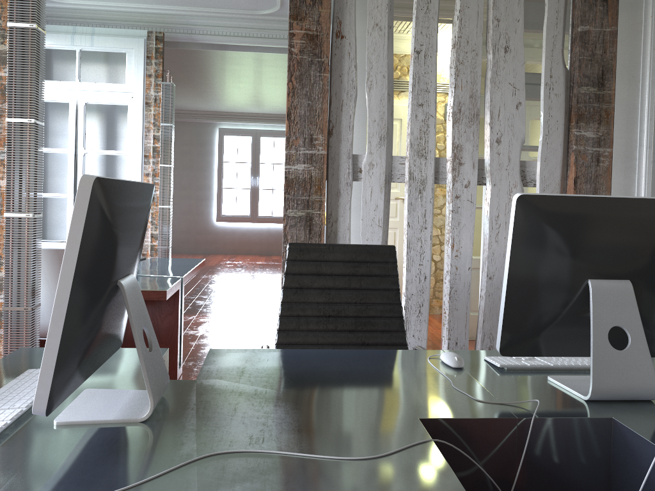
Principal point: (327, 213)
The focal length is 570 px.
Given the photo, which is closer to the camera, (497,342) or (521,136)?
(497,342)

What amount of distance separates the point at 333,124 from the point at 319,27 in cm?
41

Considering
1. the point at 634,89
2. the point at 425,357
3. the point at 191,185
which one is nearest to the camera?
the point at 425,357

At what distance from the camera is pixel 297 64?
2.40m

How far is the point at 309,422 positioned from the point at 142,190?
0.63 m

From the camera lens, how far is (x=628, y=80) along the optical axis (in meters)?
2.53

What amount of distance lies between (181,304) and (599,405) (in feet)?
9.56

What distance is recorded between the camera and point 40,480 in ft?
2.91

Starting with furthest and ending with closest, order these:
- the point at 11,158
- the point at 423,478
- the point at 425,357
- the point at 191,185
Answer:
the point at 191,185
the point at 11,158
the point at 425,357
the point at 423,478

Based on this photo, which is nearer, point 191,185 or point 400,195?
point 400,195

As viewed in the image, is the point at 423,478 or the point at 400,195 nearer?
the point at 423,478

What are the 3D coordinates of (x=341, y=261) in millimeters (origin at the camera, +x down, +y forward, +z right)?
(181, 2138, 52)

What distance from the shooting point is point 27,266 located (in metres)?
2.39

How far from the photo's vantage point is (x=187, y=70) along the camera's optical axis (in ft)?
26.6

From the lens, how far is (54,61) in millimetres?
5736

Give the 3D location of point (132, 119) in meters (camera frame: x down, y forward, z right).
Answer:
(-0.91, 5.48, -1.89)

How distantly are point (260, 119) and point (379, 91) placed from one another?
9.78 metres

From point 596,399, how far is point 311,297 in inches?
41.5

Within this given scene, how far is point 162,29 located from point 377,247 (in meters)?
4.49

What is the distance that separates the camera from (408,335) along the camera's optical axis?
8.25 feet

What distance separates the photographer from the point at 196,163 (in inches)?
472

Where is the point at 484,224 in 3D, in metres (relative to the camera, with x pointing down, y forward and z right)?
(0.05, 2.55, 0.71)

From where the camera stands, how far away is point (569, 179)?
2.55 m
